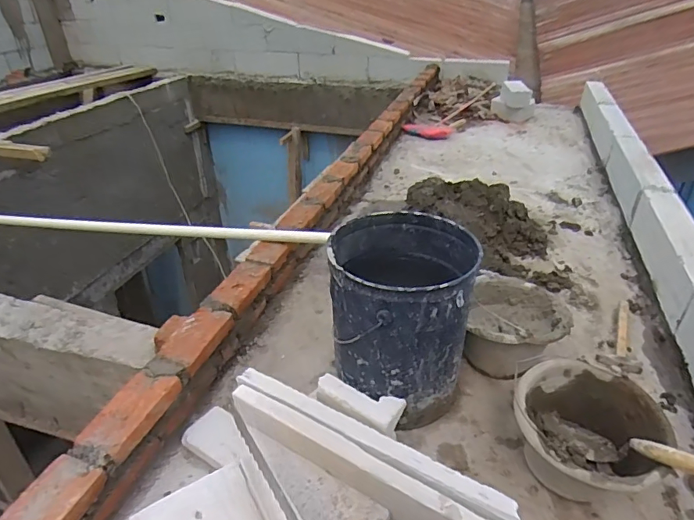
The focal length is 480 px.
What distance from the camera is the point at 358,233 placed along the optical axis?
3.389ft

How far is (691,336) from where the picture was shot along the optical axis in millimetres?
1104

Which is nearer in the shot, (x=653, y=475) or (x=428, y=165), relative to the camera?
(x=653, y=475)

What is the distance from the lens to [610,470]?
819mm

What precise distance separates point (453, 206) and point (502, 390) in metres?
0.790

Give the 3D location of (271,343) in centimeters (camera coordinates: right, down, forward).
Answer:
(-19.0, 21.0, 120.4)

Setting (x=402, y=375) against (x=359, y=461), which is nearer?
(x=359, y=461)

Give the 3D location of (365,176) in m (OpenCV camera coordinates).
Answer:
(0.078, -0.355, 2.011)

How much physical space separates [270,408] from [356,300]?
0.274 meters

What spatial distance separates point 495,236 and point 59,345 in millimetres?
1356

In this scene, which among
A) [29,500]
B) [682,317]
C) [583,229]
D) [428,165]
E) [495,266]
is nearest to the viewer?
[29,500]

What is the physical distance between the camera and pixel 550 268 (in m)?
1.489

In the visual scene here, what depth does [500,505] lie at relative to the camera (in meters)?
0.770

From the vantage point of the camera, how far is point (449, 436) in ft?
3.249

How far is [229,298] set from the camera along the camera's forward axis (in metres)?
1.161

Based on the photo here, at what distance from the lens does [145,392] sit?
90.6 centimetres

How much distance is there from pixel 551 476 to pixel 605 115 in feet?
6.436

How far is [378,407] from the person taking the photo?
92.6 cm

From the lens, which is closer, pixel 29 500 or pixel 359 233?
pixel 29 500

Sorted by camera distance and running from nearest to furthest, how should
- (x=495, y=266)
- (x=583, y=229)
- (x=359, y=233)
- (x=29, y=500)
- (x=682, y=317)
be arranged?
1. (x=29, y=500)
2. (x=359, y=233)
3. (x=682, y=317)
4. (x=495, y=266)
5. (x=583, y=229)

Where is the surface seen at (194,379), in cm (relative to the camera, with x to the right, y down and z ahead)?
(-31.5, 24.9, 98.8)

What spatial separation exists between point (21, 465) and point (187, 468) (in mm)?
1457

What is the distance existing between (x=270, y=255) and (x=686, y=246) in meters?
1.112
